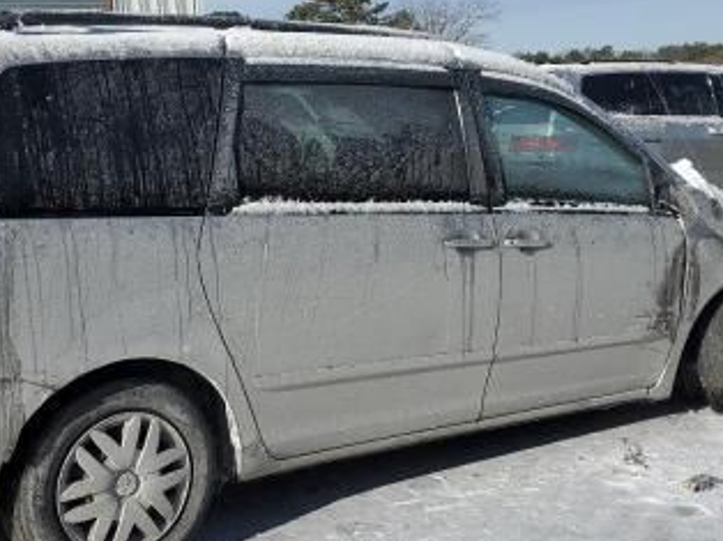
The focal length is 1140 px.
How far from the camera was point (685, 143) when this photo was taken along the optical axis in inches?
495

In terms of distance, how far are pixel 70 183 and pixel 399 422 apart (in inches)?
60.3

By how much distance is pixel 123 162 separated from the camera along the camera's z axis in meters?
3.51

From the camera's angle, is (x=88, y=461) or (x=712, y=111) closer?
(x=88, y=461)

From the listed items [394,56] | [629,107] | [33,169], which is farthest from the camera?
[629,107]

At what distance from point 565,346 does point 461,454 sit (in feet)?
2.18

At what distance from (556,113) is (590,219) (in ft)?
1.51

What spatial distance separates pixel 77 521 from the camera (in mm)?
3471

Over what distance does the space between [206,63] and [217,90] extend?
0.33ft

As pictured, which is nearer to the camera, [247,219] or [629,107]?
[247,219]

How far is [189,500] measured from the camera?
3.68 metres

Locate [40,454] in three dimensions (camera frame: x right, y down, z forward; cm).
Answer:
(-97, 56, 337)

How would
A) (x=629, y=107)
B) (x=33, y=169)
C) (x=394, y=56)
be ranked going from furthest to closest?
(x=629, y=107) > (x=394, y=56) > (x=33, y=169)

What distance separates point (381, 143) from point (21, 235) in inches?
54.4

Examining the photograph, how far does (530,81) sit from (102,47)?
1.84 metres

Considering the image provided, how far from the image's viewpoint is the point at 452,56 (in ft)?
14.3

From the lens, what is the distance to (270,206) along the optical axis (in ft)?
12.3

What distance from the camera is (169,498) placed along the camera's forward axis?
11.9 ft

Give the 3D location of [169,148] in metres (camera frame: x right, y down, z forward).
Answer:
(-0.61, -0.39, 3.60)

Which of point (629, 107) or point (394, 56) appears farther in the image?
point (629, 107)

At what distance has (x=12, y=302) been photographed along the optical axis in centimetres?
326

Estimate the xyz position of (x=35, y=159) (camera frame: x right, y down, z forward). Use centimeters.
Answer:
(-97, -33, 335)

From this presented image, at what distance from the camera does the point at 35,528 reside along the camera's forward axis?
11.1 feet
